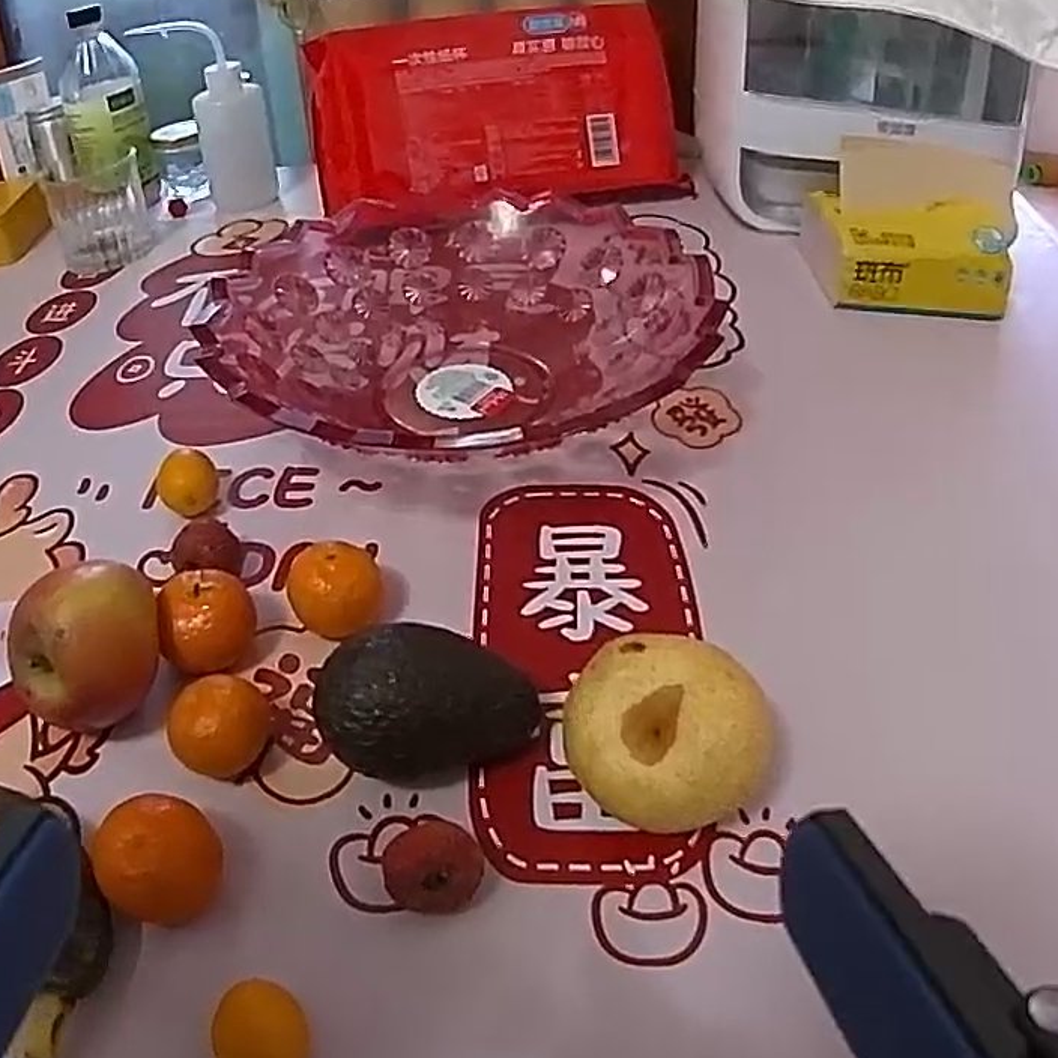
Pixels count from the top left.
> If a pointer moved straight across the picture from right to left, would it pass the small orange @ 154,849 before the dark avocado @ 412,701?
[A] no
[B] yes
A
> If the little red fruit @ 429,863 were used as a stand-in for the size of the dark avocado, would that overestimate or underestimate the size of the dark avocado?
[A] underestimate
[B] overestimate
A
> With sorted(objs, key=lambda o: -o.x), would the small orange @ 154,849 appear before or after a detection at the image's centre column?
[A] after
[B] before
A
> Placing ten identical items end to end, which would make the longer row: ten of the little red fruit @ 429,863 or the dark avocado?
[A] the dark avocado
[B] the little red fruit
A
